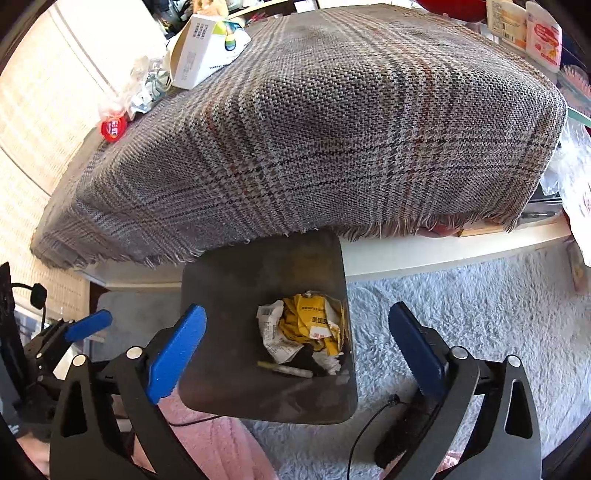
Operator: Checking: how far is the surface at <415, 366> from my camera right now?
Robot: 76 mm.
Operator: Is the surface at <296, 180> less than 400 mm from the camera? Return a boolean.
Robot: True
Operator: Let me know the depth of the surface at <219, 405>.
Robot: 199 mm.
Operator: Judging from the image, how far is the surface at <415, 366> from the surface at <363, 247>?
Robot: 330 mm.
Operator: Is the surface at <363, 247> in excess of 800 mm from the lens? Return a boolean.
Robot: False
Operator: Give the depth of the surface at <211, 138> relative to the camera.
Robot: 120 mm.
